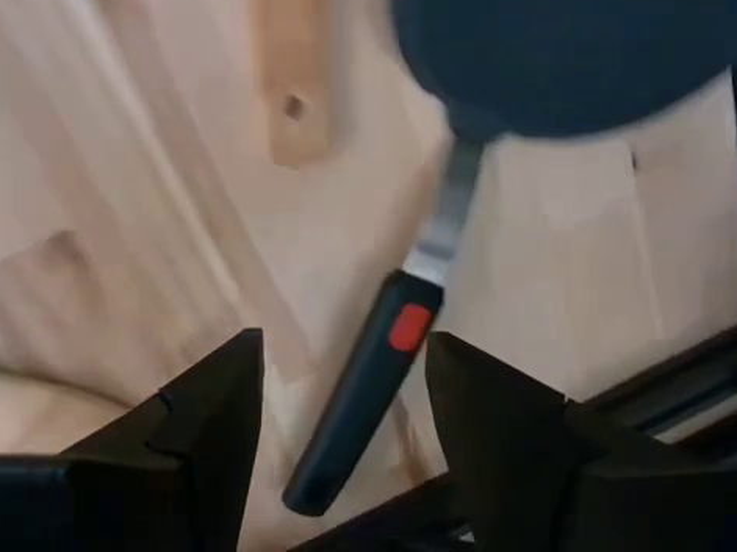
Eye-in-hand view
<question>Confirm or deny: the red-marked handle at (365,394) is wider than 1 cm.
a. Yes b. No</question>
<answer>a. Yes</answer>
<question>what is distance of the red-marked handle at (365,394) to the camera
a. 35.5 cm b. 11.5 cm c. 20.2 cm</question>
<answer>c. 20.2 cm</answer>
